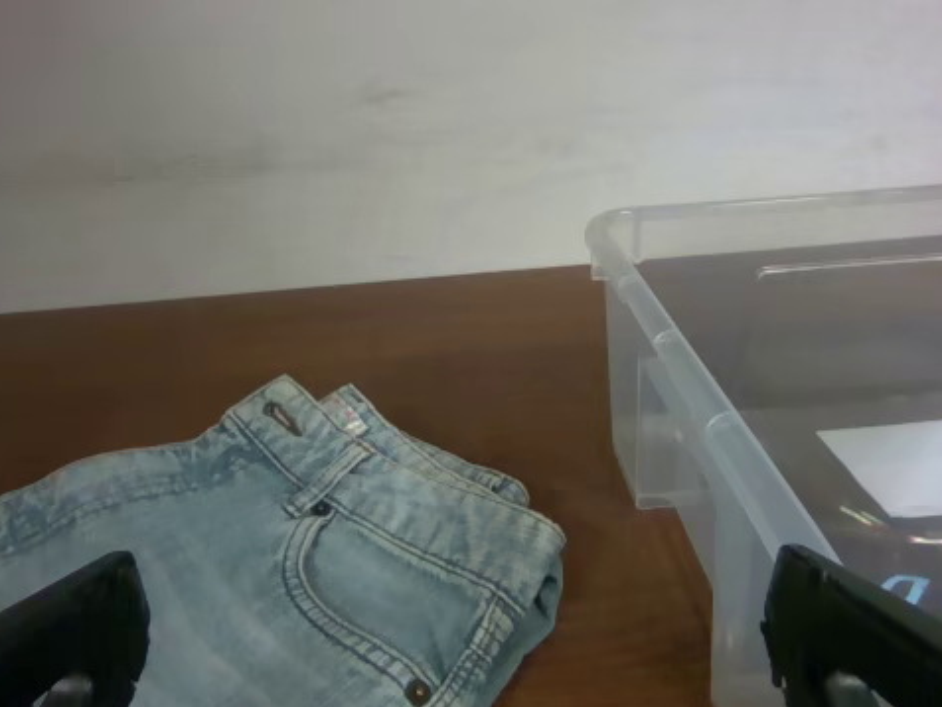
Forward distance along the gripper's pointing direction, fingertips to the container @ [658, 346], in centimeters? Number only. 11.9
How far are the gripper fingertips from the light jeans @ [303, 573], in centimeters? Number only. 20.8
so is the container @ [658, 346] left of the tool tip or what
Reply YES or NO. NO.
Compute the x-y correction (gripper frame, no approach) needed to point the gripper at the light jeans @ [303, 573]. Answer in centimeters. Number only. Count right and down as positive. [-7.0, 13.7]
